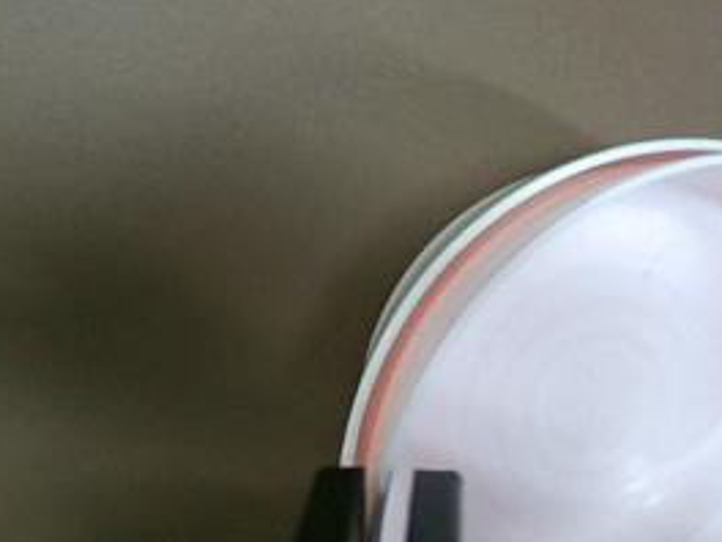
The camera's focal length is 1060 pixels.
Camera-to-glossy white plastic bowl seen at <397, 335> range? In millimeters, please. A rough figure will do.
182 millimetres.

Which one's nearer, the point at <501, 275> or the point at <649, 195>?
The point at <501, 275>.

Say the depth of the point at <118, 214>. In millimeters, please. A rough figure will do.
204 millimetres.

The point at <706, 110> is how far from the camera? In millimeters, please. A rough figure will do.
219 millimetres.

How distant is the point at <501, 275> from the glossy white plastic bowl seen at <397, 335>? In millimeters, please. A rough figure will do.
23 millimetres.

